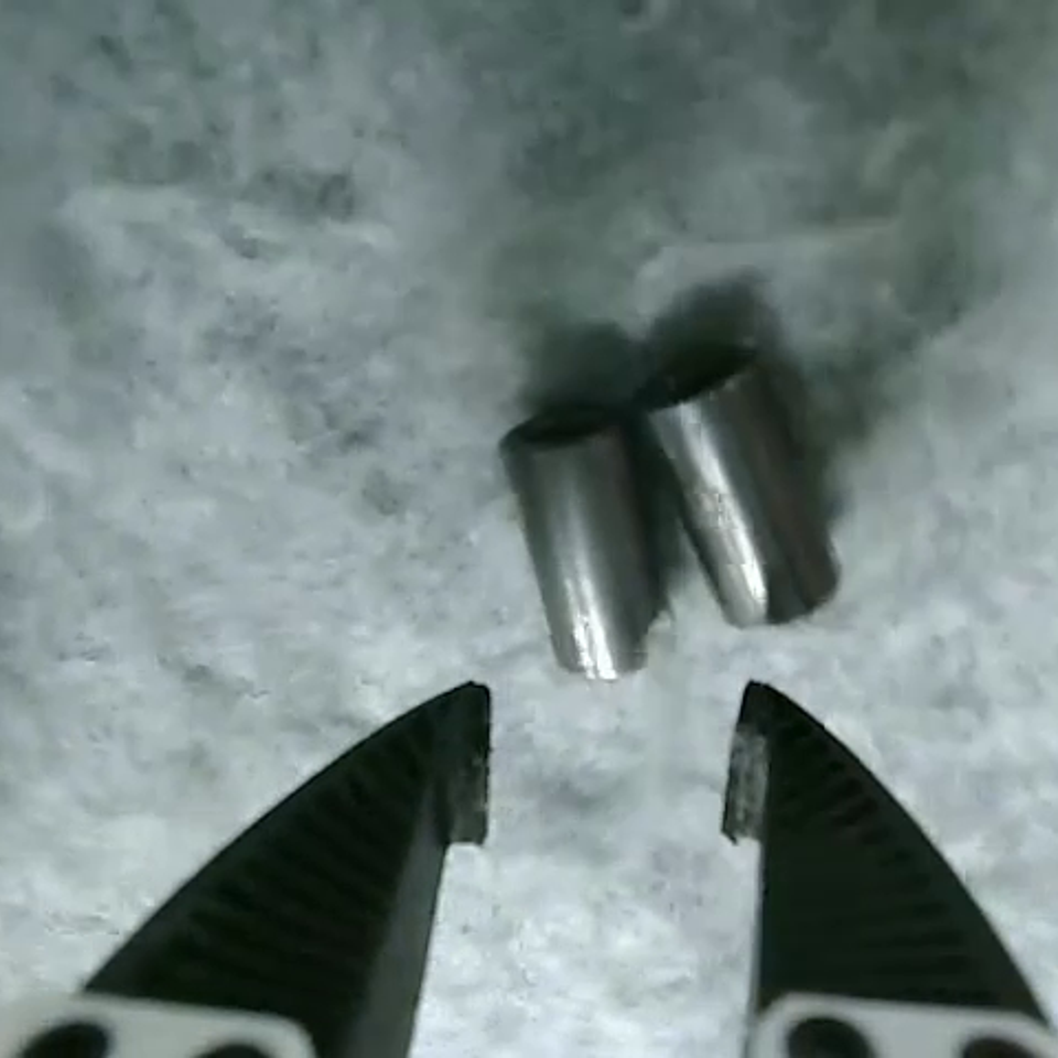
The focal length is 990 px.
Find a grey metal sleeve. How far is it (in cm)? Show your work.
Location: (569, 461)
Edge pixels: (557, 412), (625, 673)
Size in pixels = √((625 - 557)² + (673 - 412)²) = 270 px
Real size ≈ 3.7 cm
Distance from the camera = focal length · real size / size in pixels = 990 · 3.7 / 270 = 13.6 cm
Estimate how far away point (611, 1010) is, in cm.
18.2
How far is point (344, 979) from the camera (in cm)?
8.2
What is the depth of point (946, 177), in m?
0.12
